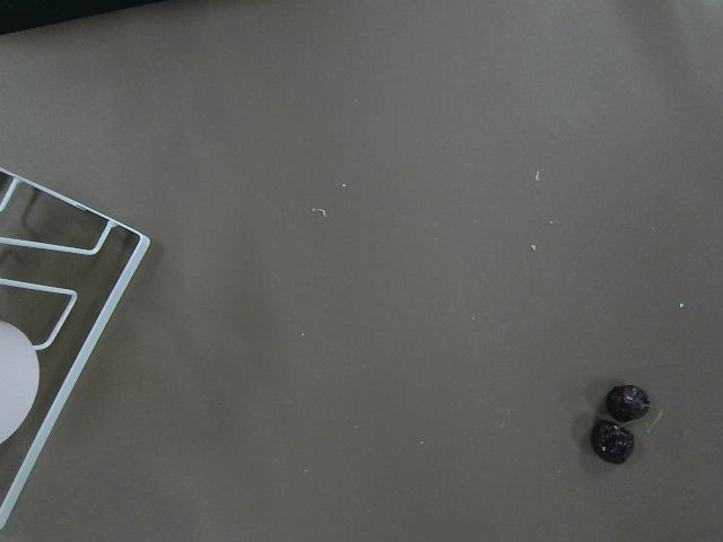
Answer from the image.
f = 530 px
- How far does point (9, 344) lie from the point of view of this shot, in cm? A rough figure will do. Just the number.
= 28
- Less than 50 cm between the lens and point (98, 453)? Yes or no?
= Yes
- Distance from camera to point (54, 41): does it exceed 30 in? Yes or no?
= No
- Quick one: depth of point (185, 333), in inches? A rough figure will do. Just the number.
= 15
